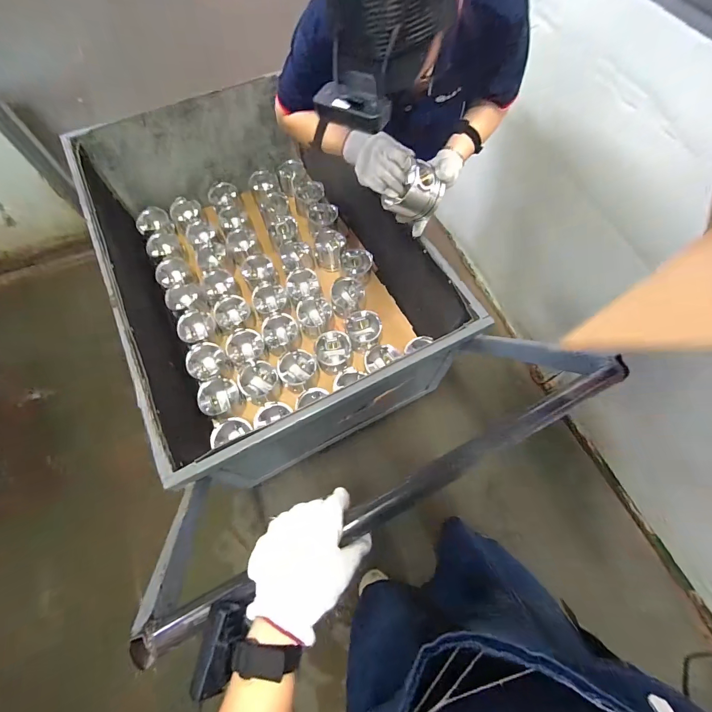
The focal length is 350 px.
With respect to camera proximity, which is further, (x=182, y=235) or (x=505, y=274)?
(x=505, y=274)

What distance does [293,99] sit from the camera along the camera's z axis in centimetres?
74.2

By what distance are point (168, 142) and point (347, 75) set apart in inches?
38.90

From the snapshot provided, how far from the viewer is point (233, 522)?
1.159m

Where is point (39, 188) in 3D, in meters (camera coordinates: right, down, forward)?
(-1.368, -0.726, 1.499)

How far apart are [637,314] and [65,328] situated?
2315 mm

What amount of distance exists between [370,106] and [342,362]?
27.81 inches

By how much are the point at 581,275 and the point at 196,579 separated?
1.525 m

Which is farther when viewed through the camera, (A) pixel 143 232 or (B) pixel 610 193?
(A) pixel 143 232

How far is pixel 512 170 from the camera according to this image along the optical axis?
1.205 meters

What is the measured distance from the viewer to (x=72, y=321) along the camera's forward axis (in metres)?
1.806

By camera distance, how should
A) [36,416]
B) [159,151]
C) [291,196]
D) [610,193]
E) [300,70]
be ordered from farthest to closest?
[36,416]
[291,196]
[159,151]
[610,193]
[300,70]

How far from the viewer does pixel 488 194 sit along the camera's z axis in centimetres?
135.9

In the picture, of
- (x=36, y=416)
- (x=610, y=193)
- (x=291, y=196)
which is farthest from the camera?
(x=36, y=416)

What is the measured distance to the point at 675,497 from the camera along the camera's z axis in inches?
43.04

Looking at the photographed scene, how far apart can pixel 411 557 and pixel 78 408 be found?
1728mm

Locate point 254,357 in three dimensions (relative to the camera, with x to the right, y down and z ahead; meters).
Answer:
(-0.323, 0.004, 1.105)

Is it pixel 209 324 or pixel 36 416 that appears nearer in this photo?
pixel 209 324

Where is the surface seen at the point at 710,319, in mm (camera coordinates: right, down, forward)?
(304, -32, 297)

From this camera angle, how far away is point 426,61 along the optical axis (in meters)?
0.474

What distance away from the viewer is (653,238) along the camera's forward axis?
872 millimetres

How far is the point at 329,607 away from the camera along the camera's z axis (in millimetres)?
349

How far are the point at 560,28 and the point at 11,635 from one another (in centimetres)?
286.7
